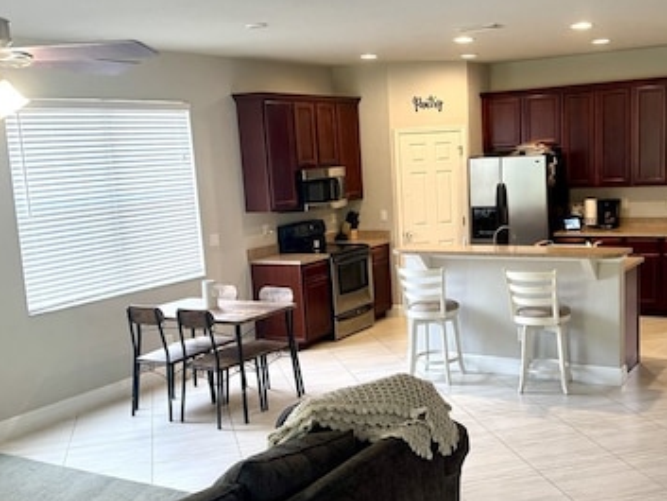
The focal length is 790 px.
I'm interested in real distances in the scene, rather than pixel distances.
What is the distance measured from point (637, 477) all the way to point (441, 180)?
5.11 meters

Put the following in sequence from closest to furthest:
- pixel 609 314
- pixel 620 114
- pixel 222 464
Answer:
pixel 222 464, pixel 609 314, pixel 620 114

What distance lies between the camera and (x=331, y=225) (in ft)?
29.3

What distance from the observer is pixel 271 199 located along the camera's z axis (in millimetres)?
7713

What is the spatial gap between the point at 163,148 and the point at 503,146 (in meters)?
3.94

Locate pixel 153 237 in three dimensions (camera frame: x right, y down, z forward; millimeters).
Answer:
(-1506, -107, 6866)

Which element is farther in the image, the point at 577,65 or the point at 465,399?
the point at 577,65

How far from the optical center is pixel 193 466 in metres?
4.86

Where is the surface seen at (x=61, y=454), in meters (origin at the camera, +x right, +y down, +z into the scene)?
(-1.76, 1.33, 5.28)

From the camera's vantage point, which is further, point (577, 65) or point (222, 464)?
point (577, 65)

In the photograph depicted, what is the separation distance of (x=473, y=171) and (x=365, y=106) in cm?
142

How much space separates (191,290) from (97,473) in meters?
2.52

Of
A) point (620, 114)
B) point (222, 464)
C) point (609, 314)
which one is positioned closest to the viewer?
point (222, 464)

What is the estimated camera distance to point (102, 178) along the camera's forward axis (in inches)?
254

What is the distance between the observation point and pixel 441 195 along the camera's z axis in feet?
28.9

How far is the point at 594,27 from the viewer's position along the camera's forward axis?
6.28 metres

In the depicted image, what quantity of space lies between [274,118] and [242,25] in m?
2.09

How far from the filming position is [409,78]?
8684 mm

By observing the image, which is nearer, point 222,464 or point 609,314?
point 222,464

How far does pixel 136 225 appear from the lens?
22.1 ft

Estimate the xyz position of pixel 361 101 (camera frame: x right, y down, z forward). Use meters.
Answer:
(0.33, -1.66, 8.89)

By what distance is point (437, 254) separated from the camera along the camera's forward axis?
6.38 meters

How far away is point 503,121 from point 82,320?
16.7ft
